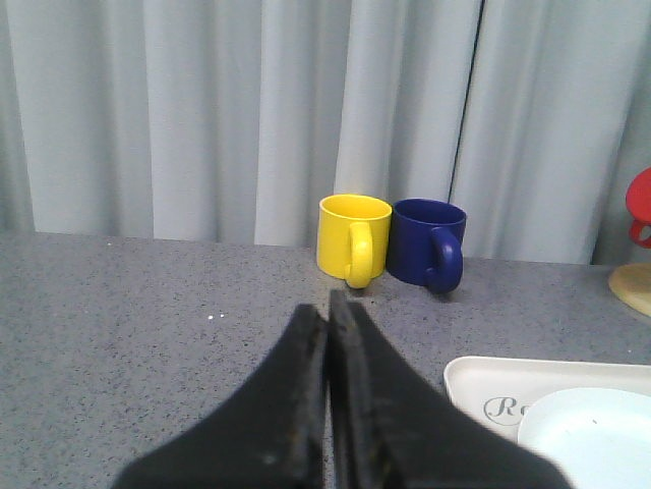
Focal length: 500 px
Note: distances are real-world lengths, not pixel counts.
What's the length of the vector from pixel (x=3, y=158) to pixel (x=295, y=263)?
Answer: 425 mm
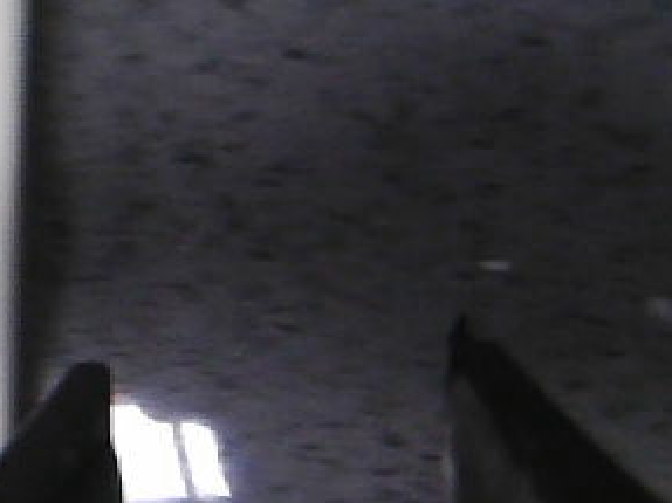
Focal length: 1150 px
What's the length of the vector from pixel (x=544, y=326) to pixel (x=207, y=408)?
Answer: 59 mm
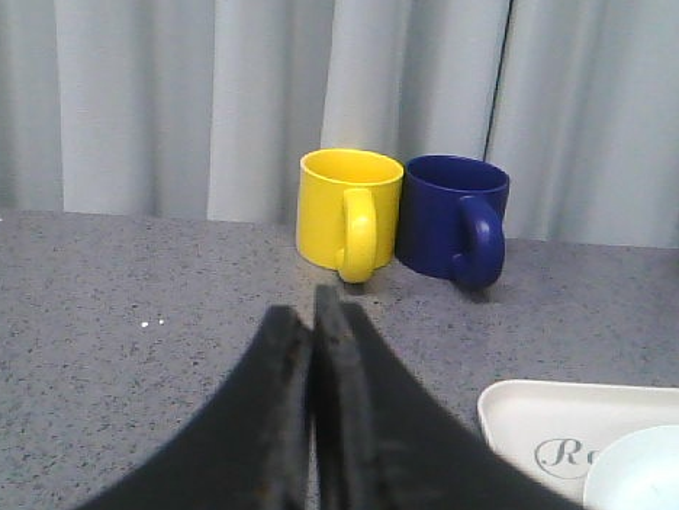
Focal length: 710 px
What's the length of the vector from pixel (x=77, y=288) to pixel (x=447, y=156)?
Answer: 337 mm
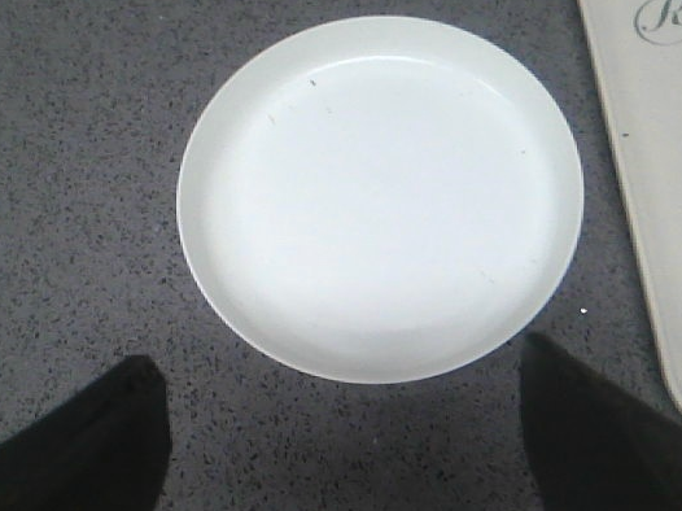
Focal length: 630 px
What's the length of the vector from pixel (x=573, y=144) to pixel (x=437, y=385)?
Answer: 124 mm
